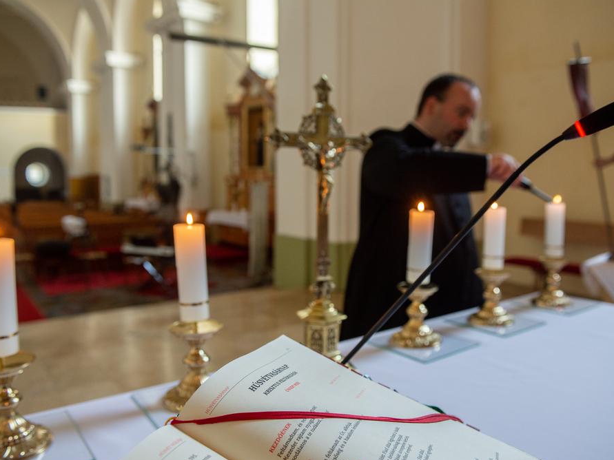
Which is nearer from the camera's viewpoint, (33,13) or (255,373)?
(255,373)

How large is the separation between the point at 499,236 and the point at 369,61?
11.5 feet

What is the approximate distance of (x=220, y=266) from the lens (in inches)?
310

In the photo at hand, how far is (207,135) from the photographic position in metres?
9.98

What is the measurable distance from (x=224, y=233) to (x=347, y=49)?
5.00 metres

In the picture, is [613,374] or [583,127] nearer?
[583,127]

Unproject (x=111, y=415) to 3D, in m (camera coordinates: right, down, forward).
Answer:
(-0.39, 0.37, 1.04)

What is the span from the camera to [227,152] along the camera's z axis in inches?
403

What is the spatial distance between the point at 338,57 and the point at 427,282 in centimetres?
368

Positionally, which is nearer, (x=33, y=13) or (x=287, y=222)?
(x=287, y=222)

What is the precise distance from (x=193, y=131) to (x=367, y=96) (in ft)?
18.6

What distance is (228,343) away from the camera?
12.2ft

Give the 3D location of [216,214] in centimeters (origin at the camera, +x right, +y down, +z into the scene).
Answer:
(-151, -26, 869)

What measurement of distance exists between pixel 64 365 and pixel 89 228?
481cm

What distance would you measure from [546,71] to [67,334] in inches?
191

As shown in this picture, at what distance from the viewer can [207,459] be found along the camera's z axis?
26.5 inches

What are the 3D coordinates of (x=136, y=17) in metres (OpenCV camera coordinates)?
(-4.25, -5.29, 12.91)

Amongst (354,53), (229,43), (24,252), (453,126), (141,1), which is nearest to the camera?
(453,126)

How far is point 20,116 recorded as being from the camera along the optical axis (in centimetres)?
2016

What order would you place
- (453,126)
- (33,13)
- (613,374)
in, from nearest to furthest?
(613,374) < (453,126) < (33,13)

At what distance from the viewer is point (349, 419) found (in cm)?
69

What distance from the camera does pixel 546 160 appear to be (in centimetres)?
499

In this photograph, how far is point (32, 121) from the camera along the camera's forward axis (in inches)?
802
